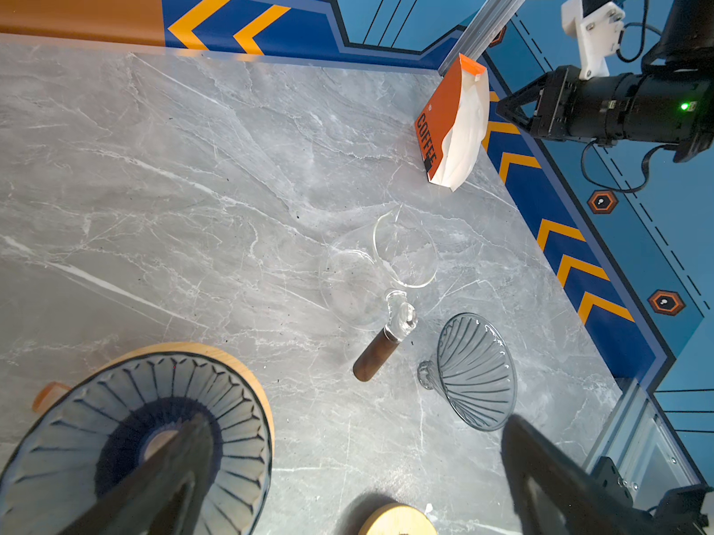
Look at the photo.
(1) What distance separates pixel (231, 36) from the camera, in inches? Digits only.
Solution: 16.8
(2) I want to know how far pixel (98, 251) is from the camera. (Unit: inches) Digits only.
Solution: 10.7
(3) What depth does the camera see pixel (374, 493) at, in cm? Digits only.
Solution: 30.8
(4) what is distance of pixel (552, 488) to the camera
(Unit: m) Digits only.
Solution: 0.074
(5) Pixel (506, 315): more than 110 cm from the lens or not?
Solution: Nope
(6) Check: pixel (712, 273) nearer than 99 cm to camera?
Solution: Yep
